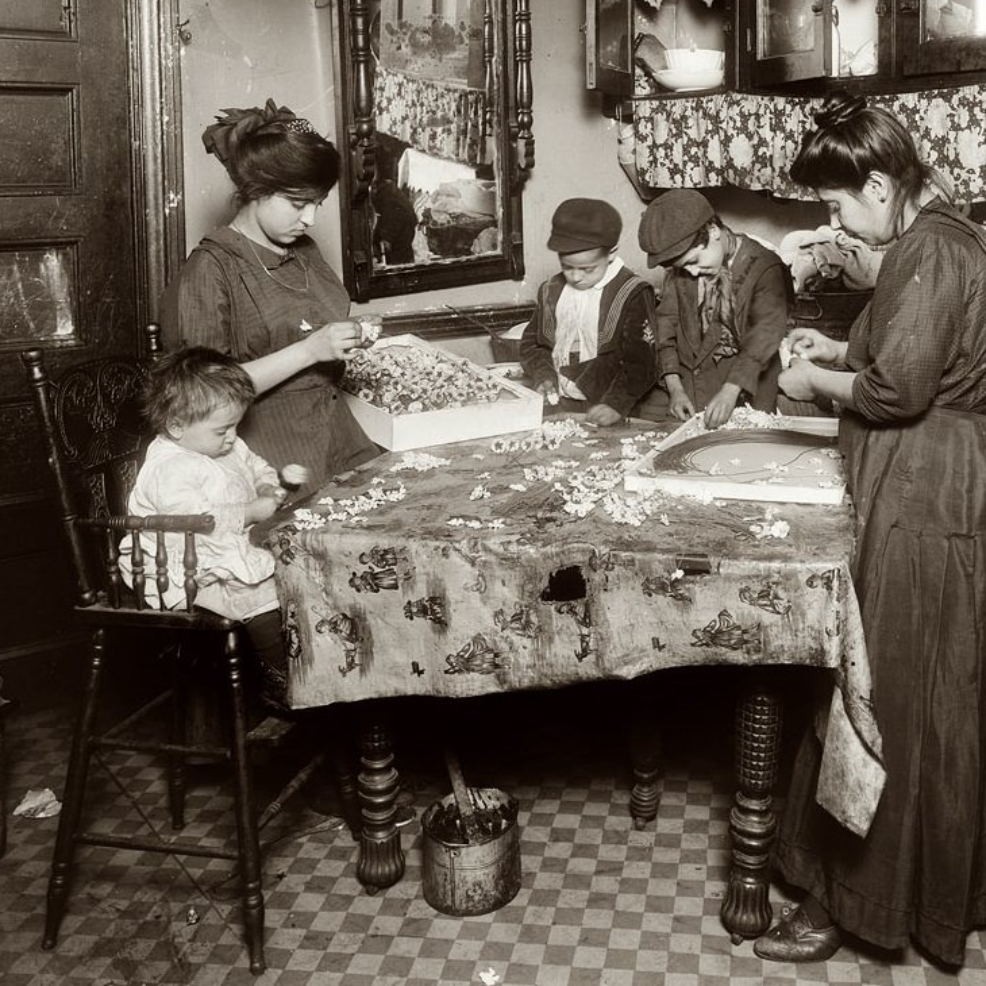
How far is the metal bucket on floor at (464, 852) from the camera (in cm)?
328.7
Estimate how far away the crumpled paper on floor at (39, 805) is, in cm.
393.9
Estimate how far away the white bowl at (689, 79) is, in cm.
552.3
